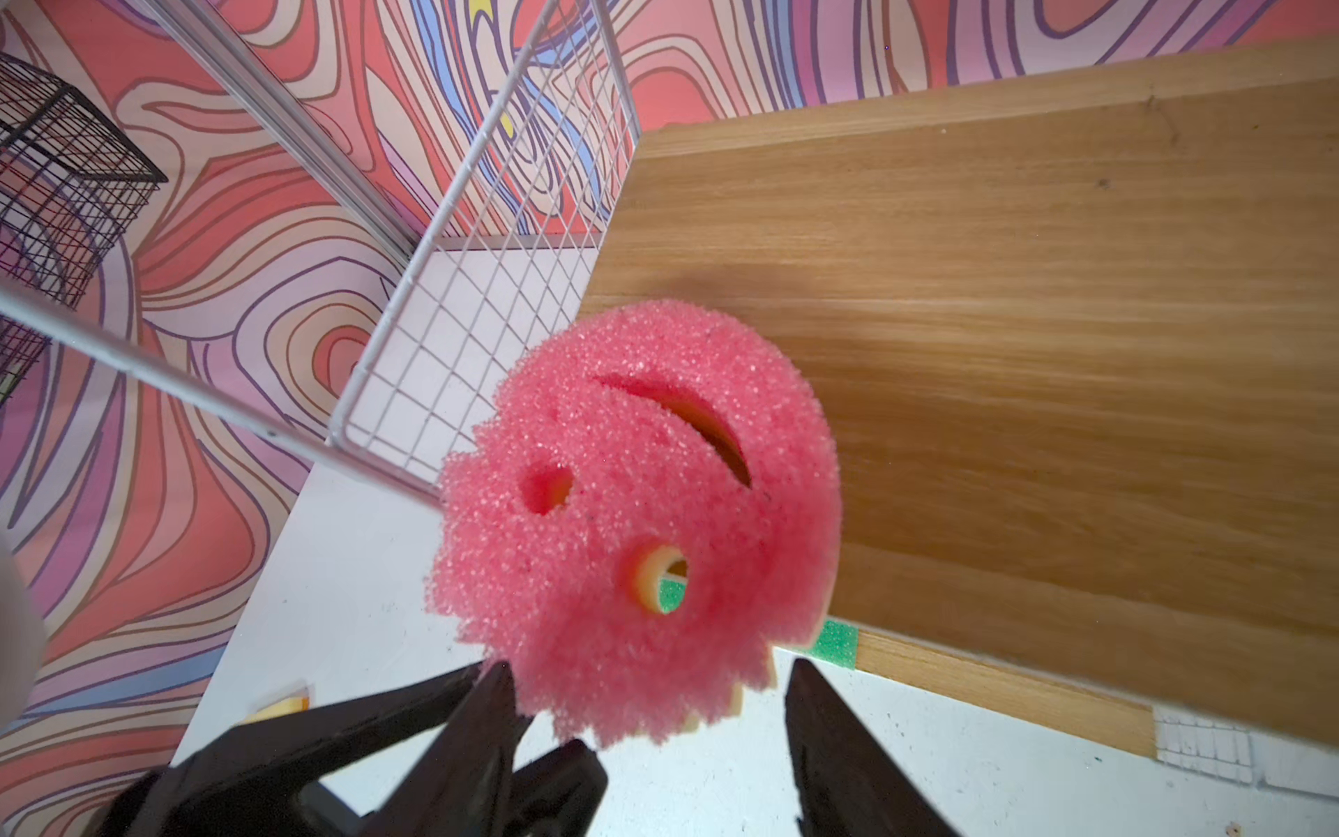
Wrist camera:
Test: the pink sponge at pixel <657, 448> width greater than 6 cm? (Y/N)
Y
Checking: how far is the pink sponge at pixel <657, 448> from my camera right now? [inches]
Roughly 4.5 in.
